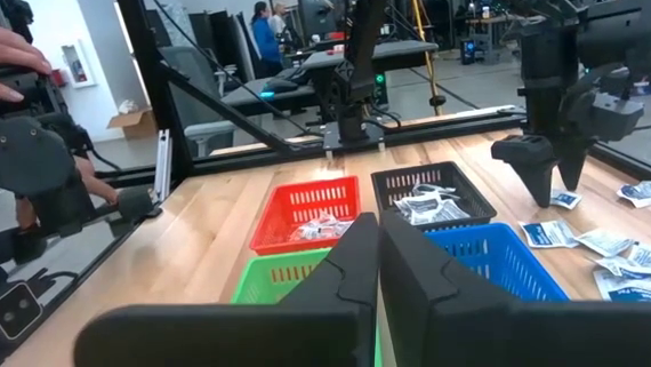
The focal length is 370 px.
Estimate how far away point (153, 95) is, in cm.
69.1
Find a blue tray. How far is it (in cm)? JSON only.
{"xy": [488, 247], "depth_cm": 33.1}
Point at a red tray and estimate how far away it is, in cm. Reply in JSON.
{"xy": [299, 200], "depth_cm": 49.1}
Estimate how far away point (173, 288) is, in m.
0.413
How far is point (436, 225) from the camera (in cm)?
35.7
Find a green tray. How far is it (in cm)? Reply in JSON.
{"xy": [274, 273], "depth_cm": 34.0}
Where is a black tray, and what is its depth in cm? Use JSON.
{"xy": [394, 182], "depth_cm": 48.9}
